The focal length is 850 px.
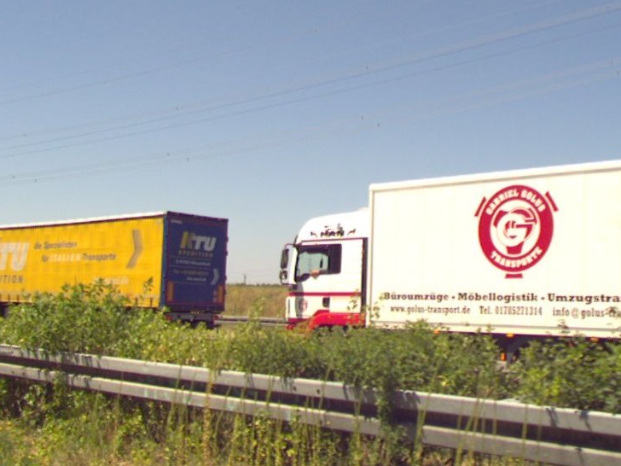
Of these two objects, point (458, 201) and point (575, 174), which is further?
point (458, 201)

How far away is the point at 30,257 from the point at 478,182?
21858mm

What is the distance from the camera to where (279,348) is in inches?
235

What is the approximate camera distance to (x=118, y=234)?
27993 mm

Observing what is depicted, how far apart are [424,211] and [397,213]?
1.94 feet

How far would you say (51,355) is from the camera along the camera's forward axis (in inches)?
305

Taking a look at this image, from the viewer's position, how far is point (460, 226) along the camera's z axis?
14.7 meters

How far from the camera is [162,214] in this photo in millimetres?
26479

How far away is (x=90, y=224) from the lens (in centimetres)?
2896

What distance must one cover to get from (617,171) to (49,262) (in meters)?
23.0

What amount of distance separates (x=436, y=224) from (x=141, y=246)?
14.4 m

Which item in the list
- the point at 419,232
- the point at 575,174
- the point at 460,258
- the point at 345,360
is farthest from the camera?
the point at 419,232

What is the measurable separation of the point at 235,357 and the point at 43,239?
2617cm

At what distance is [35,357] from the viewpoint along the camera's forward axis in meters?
8.04

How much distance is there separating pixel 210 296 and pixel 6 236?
39.4ft

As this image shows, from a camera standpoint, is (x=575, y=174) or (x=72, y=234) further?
(x=72, y=234)

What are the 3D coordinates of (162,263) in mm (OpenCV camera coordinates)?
(-4549, 918, 26411)

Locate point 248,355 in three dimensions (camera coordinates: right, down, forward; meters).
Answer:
(-0.45, 0.87, 6.23)

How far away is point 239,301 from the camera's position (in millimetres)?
25902

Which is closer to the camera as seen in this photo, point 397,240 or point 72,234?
point 397,240

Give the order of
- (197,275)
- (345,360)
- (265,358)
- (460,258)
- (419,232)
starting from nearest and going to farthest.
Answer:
(345,360) < (265,358) < (460,258) < (419,232) < (197,275)

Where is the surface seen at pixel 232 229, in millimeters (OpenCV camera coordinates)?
(-2342, -110, 25722)

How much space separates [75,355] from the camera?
7653 mm
